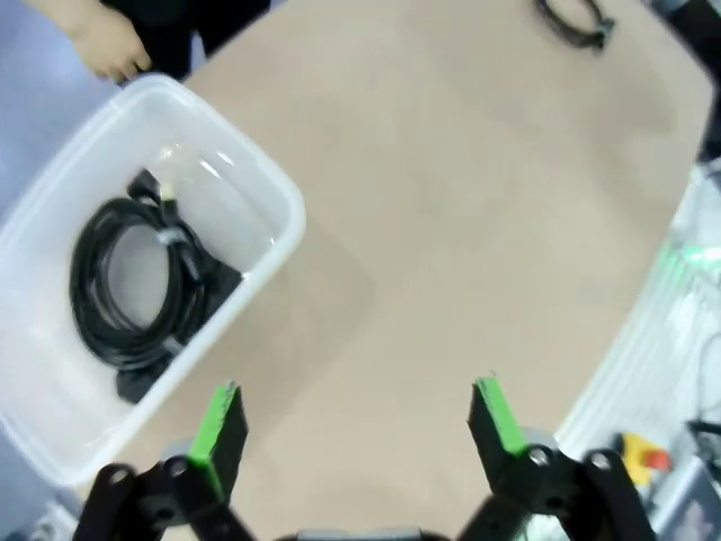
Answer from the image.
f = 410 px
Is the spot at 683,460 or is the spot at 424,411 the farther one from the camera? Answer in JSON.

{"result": "spot at 683,460"}

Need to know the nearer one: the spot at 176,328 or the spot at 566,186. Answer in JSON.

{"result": "spot at 176,328"}

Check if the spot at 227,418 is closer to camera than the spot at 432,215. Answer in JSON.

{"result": true}

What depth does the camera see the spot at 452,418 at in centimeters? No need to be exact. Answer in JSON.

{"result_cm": 40}

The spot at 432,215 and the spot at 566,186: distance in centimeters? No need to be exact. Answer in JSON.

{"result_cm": 19}

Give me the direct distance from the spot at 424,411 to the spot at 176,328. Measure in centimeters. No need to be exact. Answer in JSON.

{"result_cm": 25}

